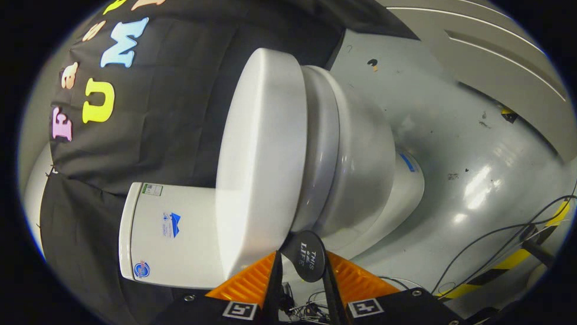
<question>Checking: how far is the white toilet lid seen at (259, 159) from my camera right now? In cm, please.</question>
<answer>12.0</answer>
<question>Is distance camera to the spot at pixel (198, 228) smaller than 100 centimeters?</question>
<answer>Yes.</answer>
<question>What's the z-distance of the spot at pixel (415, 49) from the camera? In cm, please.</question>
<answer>46.1</answer>
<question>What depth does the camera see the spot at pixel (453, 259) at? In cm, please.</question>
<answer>25.7</answer>
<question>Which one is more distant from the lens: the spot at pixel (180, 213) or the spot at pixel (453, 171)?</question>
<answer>spot at pixel (180, 213)</answer>
